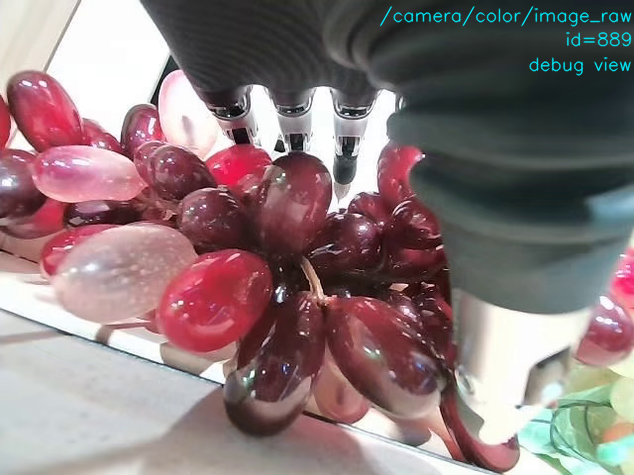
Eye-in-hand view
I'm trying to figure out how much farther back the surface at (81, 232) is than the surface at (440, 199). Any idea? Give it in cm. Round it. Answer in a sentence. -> The camera's distance to the surface at (81, 232) is greater than its distance to the surface at (440, 199) by 5 cm.
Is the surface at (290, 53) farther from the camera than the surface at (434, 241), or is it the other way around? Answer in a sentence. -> Between the surface at (290, 53) and the surface at (434, 241), the more distant from the lens is the surface at (434, 241).
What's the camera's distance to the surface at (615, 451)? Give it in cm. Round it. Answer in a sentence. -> The surface at (615, 451) is at a depth of 11 cm.
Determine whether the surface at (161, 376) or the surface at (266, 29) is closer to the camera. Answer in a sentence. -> Of the surface at (266, 29) and the surface at (161, 376), the one nearer the lens is the surface at (266, 29).
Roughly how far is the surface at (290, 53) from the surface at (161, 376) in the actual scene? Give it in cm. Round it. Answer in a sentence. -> The segment joining the surface at (290, 53) and the surface at (161, 376) has a length of 9 cm.
